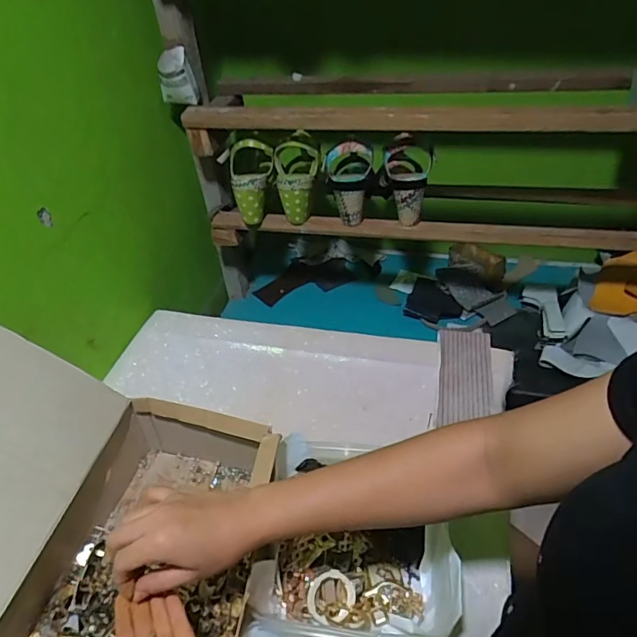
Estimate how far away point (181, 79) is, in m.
0.780
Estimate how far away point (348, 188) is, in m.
0.793
